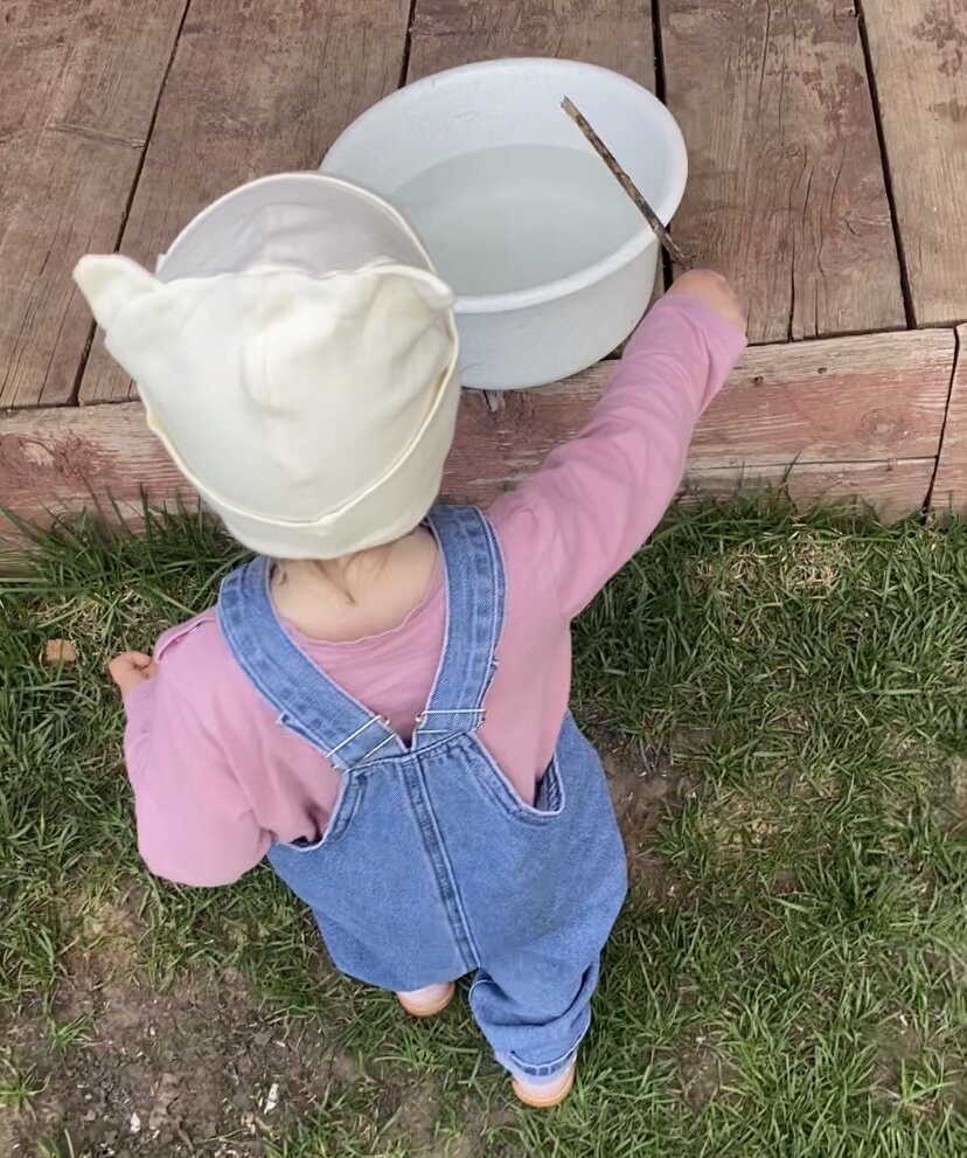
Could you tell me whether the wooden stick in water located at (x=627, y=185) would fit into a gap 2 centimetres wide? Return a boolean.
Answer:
true
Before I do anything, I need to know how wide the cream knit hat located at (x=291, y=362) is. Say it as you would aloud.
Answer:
nineteen centimetres
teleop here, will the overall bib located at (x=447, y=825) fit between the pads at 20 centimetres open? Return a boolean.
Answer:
false
